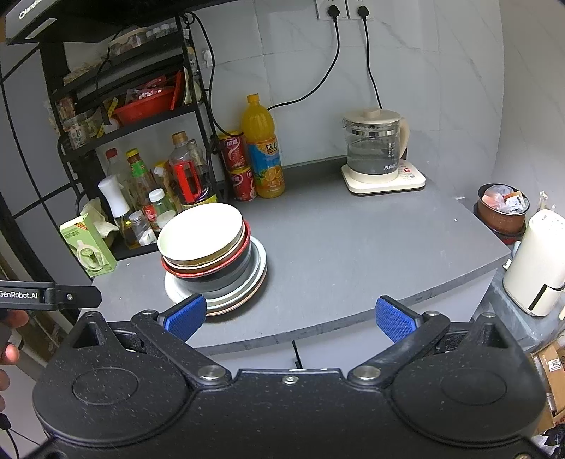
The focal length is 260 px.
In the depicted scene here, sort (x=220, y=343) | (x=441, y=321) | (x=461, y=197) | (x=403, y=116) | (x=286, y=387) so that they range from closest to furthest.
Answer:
(x=286, y=387)
(x=441, y=321)
(x=220, y=343)
(x=403, y=116)
(x=461, y=197)

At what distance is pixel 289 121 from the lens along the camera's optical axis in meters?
0.687

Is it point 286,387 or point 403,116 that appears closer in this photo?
point 286,387

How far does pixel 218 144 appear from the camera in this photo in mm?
639

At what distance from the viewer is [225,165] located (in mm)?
677

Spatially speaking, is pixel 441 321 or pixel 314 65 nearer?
pixel 441 321

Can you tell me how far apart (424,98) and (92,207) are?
3.510ft

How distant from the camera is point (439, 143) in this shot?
31.44 inches

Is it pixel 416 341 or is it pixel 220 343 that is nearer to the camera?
pixel 416 341

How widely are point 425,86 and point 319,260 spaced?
2.193ft

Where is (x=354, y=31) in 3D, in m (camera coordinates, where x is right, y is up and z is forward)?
(0.176, 0.553, 0.551)

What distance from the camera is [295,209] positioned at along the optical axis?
2.144 feet

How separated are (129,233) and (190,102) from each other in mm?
361

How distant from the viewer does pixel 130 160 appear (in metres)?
0.528

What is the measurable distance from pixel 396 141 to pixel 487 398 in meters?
0.651

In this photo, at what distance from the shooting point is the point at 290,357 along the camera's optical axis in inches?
17.99

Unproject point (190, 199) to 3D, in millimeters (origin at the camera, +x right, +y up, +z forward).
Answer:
(-218, 74, 547)

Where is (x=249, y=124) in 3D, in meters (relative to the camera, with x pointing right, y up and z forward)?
(-0.098, 0.264, 0.595)

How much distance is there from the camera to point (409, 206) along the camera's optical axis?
0.591 meters

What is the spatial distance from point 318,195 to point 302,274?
0.911ft

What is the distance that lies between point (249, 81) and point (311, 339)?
620 mm

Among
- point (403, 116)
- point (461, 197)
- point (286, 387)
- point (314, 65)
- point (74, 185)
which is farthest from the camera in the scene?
point (461, 197)

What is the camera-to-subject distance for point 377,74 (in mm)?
635
